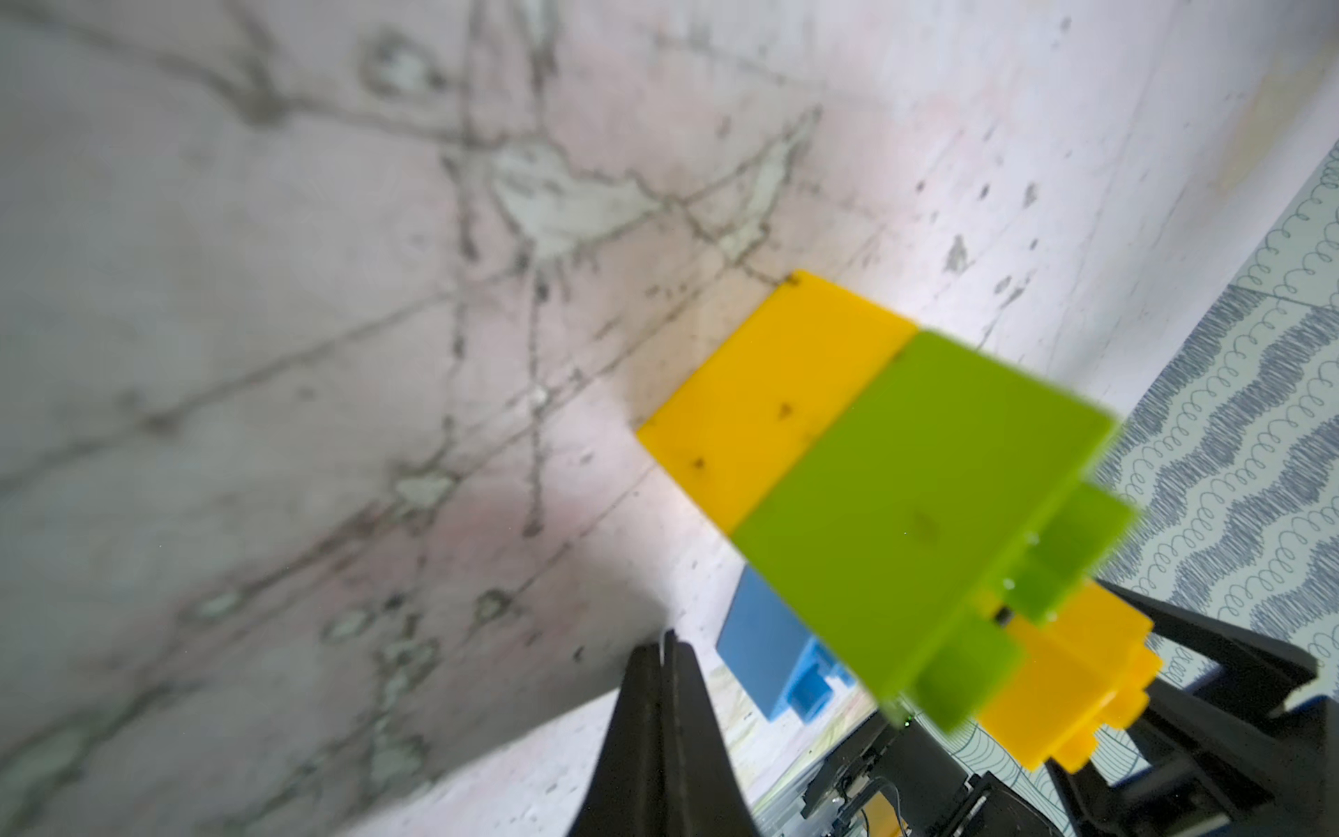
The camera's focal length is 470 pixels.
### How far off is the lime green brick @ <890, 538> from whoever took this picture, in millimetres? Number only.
43

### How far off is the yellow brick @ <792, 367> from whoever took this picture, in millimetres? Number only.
57

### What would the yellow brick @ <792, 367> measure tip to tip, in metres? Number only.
0.03

